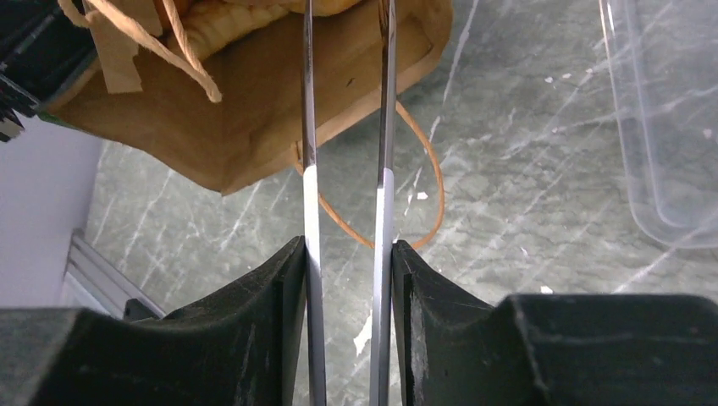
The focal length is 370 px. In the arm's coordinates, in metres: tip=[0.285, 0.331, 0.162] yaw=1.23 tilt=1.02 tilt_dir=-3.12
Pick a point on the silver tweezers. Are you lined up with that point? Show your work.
Silver tweezers: at (387, 228)
Where the gripper would land if lowered vertically: (459, 235)
Error right in the picture: about 0.020 m (as if seen from straight overhead; perspective puts the point's pixel left of the landing spot)
Error up in the picture: about 0.008 m
Picture right, in the arm's axes = (cos(yaw), sin(yaw)) = (cos(1.23), sin(1.23)) = (0.334, 0.942)
Picture up, in the arm's axes = (-sin(yaw), cos(yaw)) = (-0.942, 0.334)
Move = error right * picture right + error up * picture up = 0.020 * (0.334, 0.942) + 0.008 * (-0.942, 0.334) = (-0.001, 0.022) m
Goal = tip + move = (0.285, 0.331) + (-0.001, 0.022) = (0.284, 0.353) m
Length of the move = sqrt((-0.001)^2 + 0.022^2) = 0.022 m
Lined up (within 0.02 m)? 0.022 >= 0.02, so no
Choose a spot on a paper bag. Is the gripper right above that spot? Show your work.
Paper bag: at (223, 141)
Where the gripper would land if lowered vertically: (459, 235)
Error right in the picture: about -0.161 m
Error up in the picture: about 0.073 m
Picture right, in the arm's axes = (cos(yaw), sin(yaw)) = (cos(1.23), sin(1.23)) = (0.334, 0.942)
Picture up, in the arm's axes = (-sin(yaw), cos(yaw)) = (-0.942, 0.334)
Move = error right * picture right + error up * picture up = -0.161 * (0.334, 0.942) + 0.073 * (-0.942, 0.334) = (-0.123, -0.127) m
Goal = tip + move = (0.285, 0.331) + (-0.123, -0.127) = (0.162, 0.204) m
Length of the move = sqrt((-0.123)^2 + (-0.127)^2) = 0.177 m
Lined up (within 0.02 m)? 0.177 >= 0.02, so no
